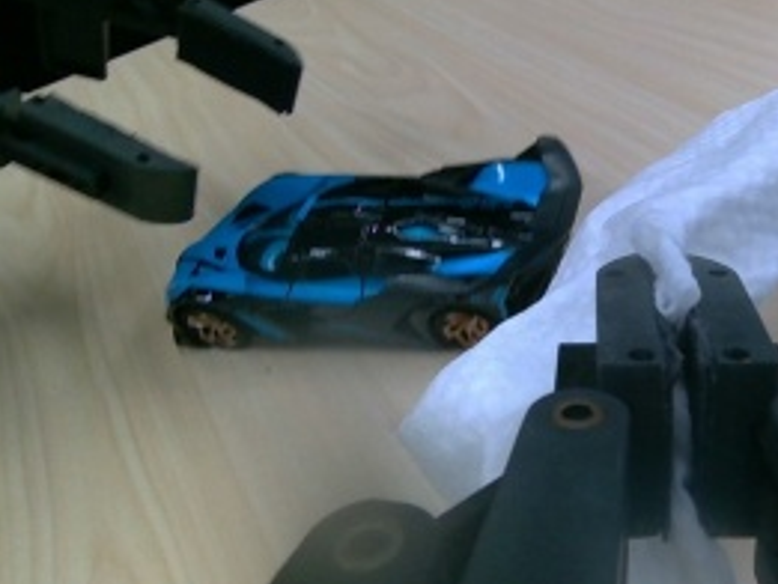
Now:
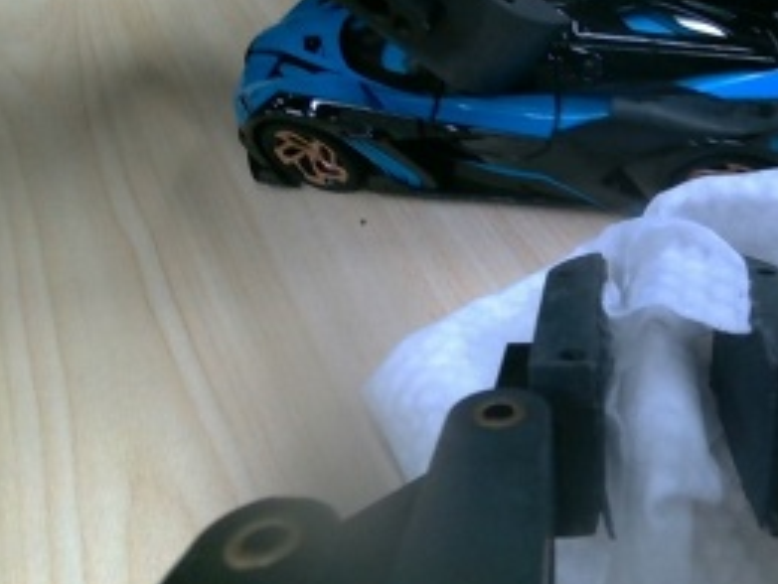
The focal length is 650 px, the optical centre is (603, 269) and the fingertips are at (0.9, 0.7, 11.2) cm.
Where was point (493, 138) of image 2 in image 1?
[322, 306]
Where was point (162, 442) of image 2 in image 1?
[119, 530]
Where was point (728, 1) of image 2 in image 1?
[466, 214]
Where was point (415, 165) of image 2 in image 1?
[280, 327]
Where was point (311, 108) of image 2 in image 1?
[209, 295]
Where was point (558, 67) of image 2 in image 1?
[361, 260]
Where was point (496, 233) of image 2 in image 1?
[355, 369]
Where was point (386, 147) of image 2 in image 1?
[258, 317]
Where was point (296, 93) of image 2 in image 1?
[201, 286]
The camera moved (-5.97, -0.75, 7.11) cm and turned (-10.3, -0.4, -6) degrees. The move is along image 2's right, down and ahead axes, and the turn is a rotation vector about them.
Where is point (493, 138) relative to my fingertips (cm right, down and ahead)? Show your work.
Same point in image 1: (322, 306)
Lens distortion: small
Without the rotation = (322, 306) rotated by (10.3, 0.4, 6) degrees = (328, 159)
Parallax in x = 328 - 493 = -165 px
Pixels from centre = 328 - 603 = -275 px
Depth = (focal length · move right - pixels from centre · move ahead) / parallax = (650 · (-5.97) - (-275) · 7.11) / (-165) = (-3880.5 - (-1955.25)) / (-165) = -1925.25 / (-165) = 11.7 cm
Right of the camera = (x - centre x) · depth / focal length = (493 - 603) · 11.7 / 650 = -2.0 cm
Down from the camera = (y - centre y) · depth / focal length = (138 - 269) · 11.7 / 650 = -2.4 cm
From the fingertips = (right, down, depth) - fingertips = (-2.0, -2.4, 11.7) - (0.9, 0.7, 11.2) = (-2.9, -3.1, 0.5) cm
Between the fingers? no
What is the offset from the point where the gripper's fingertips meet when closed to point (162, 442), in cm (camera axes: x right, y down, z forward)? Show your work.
Same point in image 1: (119, 530)
Lens distortion: small
Without the rotation = (119, 530) rotated by (10.3, 0.4, 6) degrees = (131, 353)
Parallax in y = 353 - 442 = -89 px
Pixels from centre = 353 - 269 = 84 px
Depth = (focal length · move down - pixels from centre · move ahead) / parallax = (650 · (-0.75) - 84 · 7.11) / (-89) = (-487.5 - 597.24) / (-89) = -1084.74 / (-89) = 12.2 cm
Right of the camera = (x - centre x) · depth / focal length = (162 - 603) · 12.2 / 650 = -8.3 cm
Down from the camera = (y - centre y) · depth / focal length = (442 - 269) · 12.2 / 650 = 3.2 cm
From the fingertips = (right, down, depth) - fingertips = (-8.3, 3.2, 12.2) - (0.9, 0.7, 11.2) = (-9.2, 2.5, 1.0) cm
Between the fingers? no
